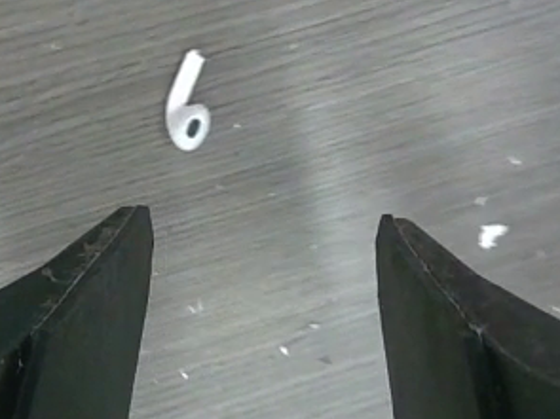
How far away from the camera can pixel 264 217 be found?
0.253m

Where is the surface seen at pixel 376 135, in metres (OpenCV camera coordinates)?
(0.033, -0.026, 0.255)

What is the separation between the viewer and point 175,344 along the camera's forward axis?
0.254m

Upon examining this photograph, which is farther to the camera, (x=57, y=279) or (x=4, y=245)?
(x=4, y=245)

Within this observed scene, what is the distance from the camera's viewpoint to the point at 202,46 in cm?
24.4

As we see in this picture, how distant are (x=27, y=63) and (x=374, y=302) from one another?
0.464 ft

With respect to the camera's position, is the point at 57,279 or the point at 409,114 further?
the point at 409,114

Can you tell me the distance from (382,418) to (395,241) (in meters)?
0.156

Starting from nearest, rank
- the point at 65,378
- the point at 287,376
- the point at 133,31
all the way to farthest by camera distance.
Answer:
1. the point at 65,378
2. the point at 133,31
3. the point at 287,376

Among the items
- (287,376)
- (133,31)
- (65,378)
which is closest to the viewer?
(65,378)

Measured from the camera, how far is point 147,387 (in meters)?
0.255

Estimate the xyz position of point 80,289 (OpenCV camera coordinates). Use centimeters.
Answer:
(-2.7, 1.0, 10.0)

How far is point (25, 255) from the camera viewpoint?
0.802 ft

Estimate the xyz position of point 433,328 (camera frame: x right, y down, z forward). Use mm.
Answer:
(20, 15, 99)

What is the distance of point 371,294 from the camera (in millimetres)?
261

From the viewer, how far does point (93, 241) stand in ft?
0.403

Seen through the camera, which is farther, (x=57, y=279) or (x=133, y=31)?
(x=133, y=31)

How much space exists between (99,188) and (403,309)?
15.0cm

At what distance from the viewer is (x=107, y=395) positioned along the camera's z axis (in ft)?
0.362

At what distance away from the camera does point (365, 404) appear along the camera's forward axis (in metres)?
0.265

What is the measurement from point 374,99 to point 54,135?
108mm

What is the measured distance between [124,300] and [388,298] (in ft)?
0.152

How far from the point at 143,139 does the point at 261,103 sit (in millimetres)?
41
